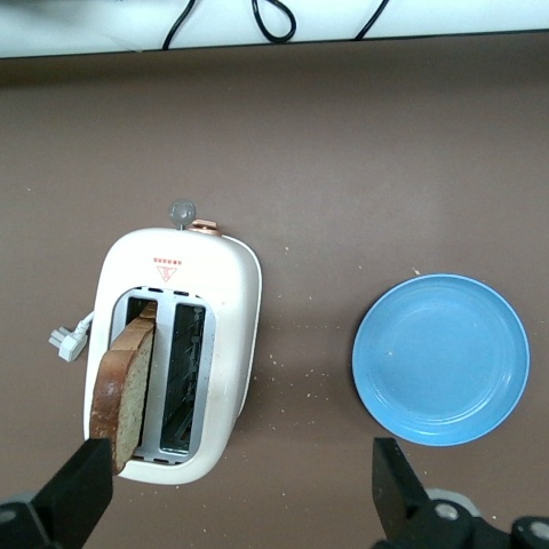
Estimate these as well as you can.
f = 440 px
the fingertips are the origin. camera axes are x forward, y right, z down. where is the bread slice, in meters? -> 0.138, -0.092, 0.009
Express the location of the white toaster relative to the camera as a 3D vector in meters, with the axes being x forward, y right, z down. -> 0.365, -0.058, -0.004
